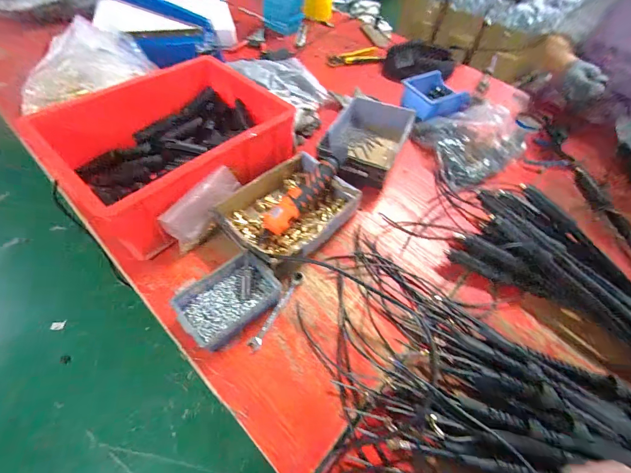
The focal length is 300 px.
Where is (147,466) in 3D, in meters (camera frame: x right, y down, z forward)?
(-0.593, 0.815, 1.054)

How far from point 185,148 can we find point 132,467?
43.82 inches

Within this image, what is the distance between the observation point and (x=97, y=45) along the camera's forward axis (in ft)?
2.323

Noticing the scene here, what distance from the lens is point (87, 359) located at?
3.818 ft

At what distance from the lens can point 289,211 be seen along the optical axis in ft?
1.805

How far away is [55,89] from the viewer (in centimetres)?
75.6

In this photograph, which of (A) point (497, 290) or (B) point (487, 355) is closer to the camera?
(B) point (487, 355)

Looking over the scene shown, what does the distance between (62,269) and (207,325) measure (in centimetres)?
179.0

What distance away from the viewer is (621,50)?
2.918ft

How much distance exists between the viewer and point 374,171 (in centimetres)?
65.9

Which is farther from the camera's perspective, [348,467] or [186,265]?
[186,265]

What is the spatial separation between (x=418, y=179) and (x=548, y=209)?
259 millimetres

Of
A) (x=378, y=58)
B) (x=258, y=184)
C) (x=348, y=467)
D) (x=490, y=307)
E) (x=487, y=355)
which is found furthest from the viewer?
(x=378, y=58)

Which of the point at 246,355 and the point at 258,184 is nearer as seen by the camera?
the point at 246,355

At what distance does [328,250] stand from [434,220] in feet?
0.799

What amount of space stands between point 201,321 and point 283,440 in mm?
201

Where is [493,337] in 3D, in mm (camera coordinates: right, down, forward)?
(275, 157, 460)

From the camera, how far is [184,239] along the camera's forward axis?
1.752ft

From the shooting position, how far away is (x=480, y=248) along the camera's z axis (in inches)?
20.85

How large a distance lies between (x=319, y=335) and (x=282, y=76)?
72.4cm

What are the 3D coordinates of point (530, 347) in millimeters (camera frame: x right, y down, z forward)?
(346, 180, 480)

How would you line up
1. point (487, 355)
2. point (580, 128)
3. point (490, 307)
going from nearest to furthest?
1. point (487, 355)
2. point (490, 307)
3. point (580, 128)

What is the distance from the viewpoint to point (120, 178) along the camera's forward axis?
602mm
